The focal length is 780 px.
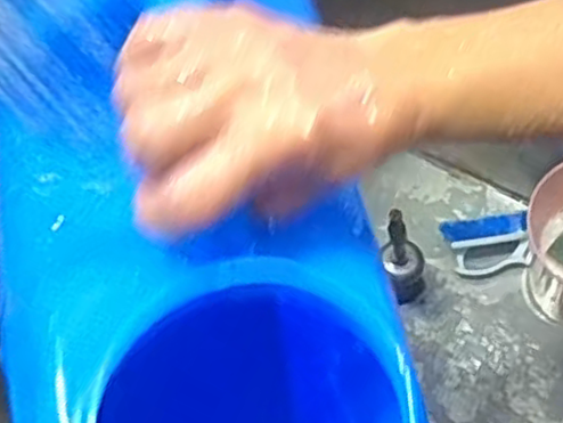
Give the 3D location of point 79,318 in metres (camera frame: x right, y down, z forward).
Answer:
(-0.079, 0.043, 0.326)

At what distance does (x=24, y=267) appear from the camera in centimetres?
35.1

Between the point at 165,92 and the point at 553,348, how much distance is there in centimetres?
72.8

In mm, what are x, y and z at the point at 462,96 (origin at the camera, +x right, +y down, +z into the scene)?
(76, -48, 319)

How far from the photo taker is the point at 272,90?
28.0cm

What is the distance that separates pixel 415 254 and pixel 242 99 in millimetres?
625

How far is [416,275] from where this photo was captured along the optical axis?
0.879 meters

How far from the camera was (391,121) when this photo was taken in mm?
304

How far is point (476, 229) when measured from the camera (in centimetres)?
90.9

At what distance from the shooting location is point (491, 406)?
0.870 m

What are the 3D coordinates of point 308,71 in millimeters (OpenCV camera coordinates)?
(11, -53, 298)

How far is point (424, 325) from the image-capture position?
0.930 m

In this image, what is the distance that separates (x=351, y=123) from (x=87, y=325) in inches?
5.19

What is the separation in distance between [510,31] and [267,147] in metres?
0.125

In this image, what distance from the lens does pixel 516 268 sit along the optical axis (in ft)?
3.056

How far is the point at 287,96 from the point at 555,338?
71.8 cm

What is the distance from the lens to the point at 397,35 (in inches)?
13.02

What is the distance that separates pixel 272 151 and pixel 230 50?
0.040 meters
